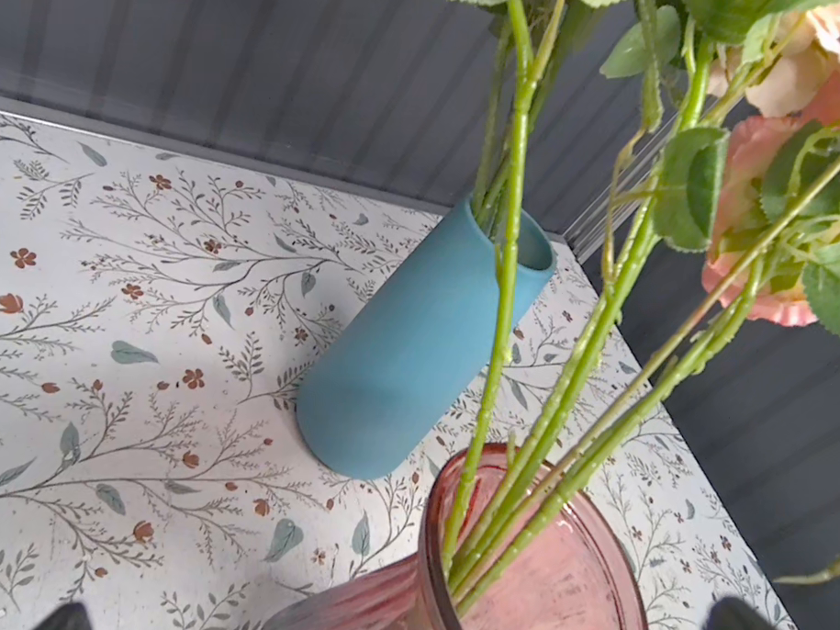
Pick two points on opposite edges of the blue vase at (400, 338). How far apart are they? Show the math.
Actual size: about 8.4 cm
Opposite edges: (364, 307), (463, 391)
Apparent size = sqrt((463 - 364)^2 + (391 - 307)^2) = 130 px
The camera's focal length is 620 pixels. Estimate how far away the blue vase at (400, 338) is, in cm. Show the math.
Depth = focal length * actual size / apparent size = 620 * 8.4 / 130 = 40.1 cm
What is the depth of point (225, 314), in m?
0.50
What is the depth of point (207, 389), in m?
0.45
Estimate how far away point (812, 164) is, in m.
0.22
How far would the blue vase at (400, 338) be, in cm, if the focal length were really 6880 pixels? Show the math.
Depth = focal length * actual size / apparent size = 6880 * 8.4 / 130 = 444.6 cm
